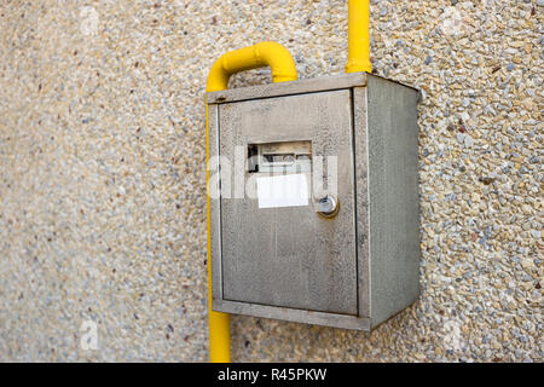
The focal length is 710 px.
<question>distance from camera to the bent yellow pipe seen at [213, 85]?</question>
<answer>Maybe 131.4 cm.</answer>
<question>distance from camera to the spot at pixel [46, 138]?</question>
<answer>Maybe 164.2 cm.</answer>
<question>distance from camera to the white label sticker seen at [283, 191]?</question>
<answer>Maybe 113.4 cm.</answer>
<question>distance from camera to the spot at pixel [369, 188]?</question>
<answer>Maybe 106.7 cm.</answer>
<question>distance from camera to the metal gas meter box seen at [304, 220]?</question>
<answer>Maybe 111.8 cm.</answer>
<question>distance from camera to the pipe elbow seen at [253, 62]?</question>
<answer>Maybe 126.0 cm.</answer>
